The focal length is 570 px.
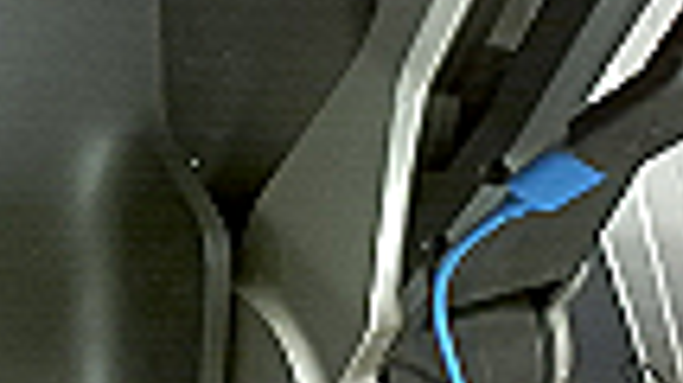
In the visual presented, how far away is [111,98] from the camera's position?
0.751ft

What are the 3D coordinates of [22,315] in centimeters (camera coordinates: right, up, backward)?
(-11.6, -4.5, -20.0)

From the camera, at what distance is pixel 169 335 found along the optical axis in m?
0.21

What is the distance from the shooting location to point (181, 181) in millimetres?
220

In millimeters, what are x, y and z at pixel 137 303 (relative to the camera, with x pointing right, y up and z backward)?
(-80, -44, -217)

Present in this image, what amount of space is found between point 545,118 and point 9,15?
0.19 metres

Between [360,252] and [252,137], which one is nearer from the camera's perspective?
[360,252]

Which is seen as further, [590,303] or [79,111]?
[590,303]

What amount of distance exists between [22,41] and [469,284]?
0.611ft

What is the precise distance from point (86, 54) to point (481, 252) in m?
0.17

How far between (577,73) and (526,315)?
145mm

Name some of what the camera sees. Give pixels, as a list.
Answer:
- blue cable [443, 309]

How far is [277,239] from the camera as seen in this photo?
21.3 cm

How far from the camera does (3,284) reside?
196 mm

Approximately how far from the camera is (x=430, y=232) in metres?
0.18

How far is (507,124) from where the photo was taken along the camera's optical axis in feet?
0.57

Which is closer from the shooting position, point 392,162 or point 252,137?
point 392,162

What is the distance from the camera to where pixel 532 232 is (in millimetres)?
224
